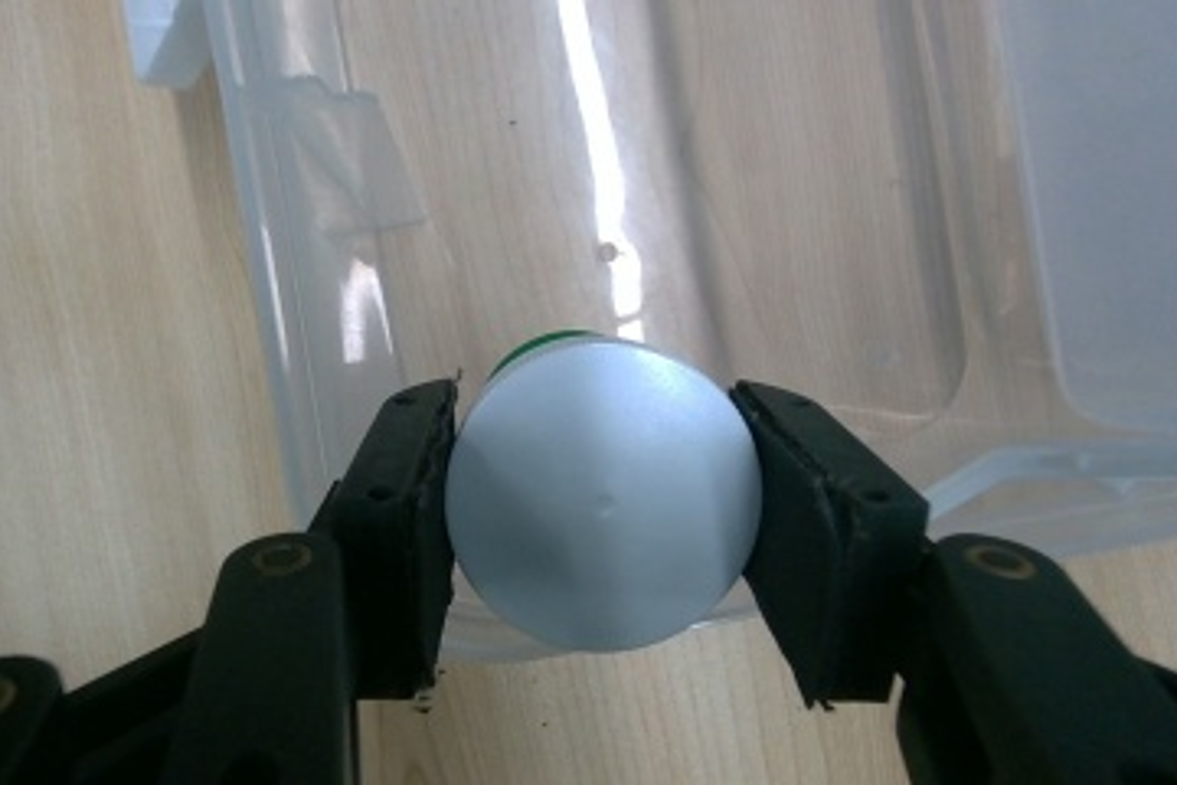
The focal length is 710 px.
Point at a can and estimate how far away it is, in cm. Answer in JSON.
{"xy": [599, 505], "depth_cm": 8.7}
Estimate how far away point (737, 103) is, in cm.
21.9
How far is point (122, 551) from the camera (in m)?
0.21
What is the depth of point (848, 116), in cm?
22.0
